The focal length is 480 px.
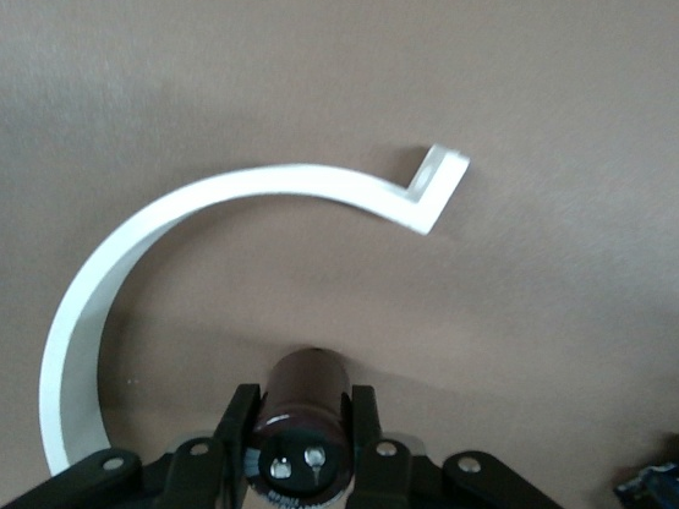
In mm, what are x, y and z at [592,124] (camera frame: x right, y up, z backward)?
(84, 43, -157)

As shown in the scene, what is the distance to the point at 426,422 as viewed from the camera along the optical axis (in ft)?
0.571

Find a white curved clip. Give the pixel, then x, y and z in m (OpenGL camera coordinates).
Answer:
[181,213], at (-0.045, 0.012, -0.135)

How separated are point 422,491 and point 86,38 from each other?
16.4 cm

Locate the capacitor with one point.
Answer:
(301,423)

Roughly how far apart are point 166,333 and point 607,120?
166mm

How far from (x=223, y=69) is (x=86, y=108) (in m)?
0.047

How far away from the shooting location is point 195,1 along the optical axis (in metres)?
0.148

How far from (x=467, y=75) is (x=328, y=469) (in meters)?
0.127

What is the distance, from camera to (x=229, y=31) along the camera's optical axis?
5.89 inches

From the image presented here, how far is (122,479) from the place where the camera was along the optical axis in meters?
0.105

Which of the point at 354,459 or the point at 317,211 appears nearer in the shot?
the point at 354,459

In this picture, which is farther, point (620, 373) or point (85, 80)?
point (620, 373)

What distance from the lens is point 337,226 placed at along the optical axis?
0.527 ft

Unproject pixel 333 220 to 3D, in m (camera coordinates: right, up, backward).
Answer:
(-0.002, 0.011, -0.160)

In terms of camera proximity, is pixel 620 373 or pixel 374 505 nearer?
pixel 374 505

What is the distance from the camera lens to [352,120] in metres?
0.155

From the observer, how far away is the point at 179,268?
0.529 ft

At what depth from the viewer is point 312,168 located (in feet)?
0.509
